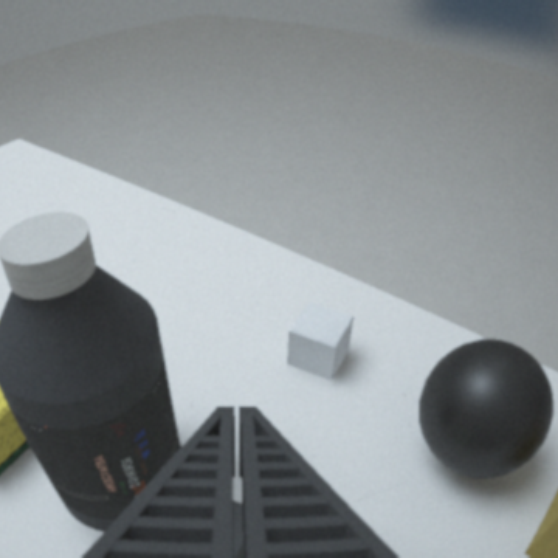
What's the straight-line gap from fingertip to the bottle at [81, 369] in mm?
51
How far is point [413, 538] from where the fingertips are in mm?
121
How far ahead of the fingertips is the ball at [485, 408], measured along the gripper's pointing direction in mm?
43
